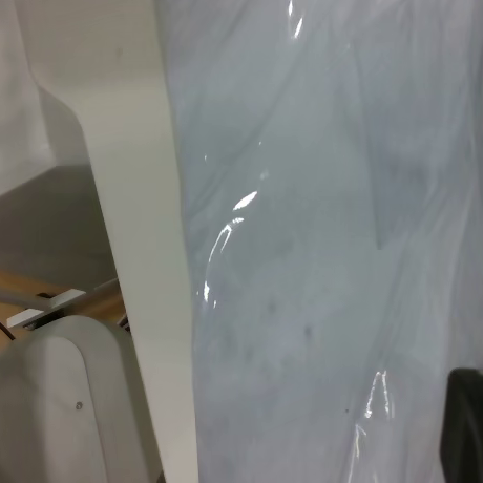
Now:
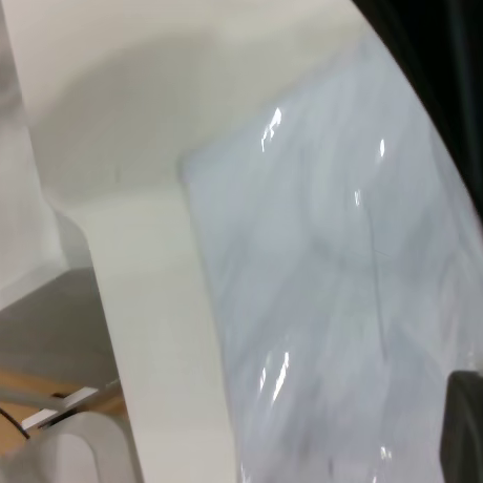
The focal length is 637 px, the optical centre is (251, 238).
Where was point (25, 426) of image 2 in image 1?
[10, 325]
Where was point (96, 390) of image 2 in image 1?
[83, 292]
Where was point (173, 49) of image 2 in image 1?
out of view
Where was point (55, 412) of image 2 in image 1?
[40, 311]
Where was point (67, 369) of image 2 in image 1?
[54, 270]
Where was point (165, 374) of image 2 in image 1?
[170, 283]
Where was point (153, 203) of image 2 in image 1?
[160, 88]
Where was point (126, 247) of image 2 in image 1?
[127, 138]
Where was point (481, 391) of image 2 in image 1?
on the gripper
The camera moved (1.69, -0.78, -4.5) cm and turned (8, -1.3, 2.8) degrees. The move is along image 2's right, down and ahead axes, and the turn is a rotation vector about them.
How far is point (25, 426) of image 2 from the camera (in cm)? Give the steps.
In image 1: (10, 325)
Lens distortion: small
With the camera's turn undone = (10, 325) rotated by (-8, 1.3, -2.8) degrees = (26, 429)
Parallax in y = 429 - 426 = 3 px, too small to triangulate
Estimated depth: about 119.0 cm
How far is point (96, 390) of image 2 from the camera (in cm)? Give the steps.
In image 1: (83, 292)
Lens distortion: small
With the camera's turn undone = (83, 292) rotated by (-8, 1.3, -2.8) degrees = (100, 391)
Parallax in x = 100 - 96 = 4 px, too small to triangulate
Estimated depth: about 117.5 cm
